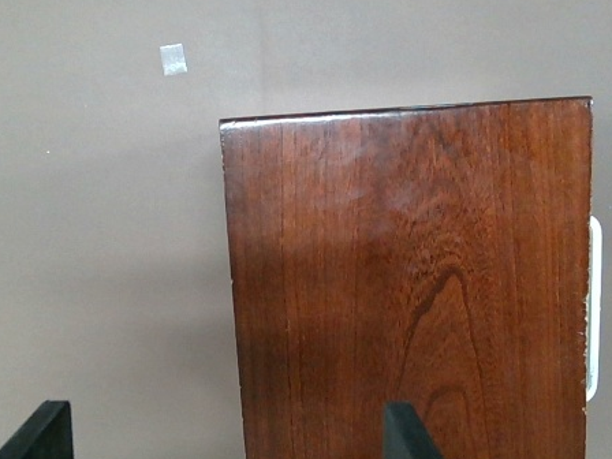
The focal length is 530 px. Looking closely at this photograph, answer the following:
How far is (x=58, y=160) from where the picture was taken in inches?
21.44

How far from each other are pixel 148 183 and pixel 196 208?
0.189 ft

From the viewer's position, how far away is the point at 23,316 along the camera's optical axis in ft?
1.86

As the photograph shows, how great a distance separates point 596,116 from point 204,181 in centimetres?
43.1

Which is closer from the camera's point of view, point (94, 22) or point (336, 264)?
point (336, 264)

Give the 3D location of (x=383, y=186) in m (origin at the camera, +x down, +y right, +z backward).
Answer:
(-0.030, 0.053, -0.371)

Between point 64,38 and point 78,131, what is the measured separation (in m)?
0.10

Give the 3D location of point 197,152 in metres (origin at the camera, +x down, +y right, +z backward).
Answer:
(-0.083, -0.117, -0.559)

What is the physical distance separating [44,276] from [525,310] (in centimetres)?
47.6

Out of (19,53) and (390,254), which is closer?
(390,254)

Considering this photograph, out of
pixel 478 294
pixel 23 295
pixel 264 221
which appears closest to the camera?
pixel 264 221

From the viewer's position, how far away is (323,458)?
39.8 centimetres

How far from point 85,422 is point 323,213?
41.7 cm

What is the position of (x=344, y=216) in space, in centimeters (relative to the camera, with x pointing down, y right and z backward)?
(-0.9, 2.6, -37.1)

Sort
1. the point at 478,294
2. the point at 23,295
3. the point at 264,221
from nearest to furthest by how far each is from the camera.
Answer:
the point at 264,221 → the point at 478,294 → the point at 23,295

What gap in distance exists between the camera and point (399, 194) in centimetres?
37.3

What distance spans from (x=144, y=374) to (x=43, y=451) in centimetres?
48.9

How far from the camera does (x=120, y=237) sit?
0.56 m

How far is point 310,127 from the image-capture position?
36.0 cm

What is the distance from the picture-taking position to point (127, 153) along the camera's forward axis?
0.55 metres

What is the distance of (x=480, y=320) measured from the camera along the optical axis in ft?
1.29

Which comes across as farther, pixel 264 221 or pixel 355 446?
pixel 355 446

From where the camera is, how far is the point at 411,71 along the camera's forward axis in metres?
0.57
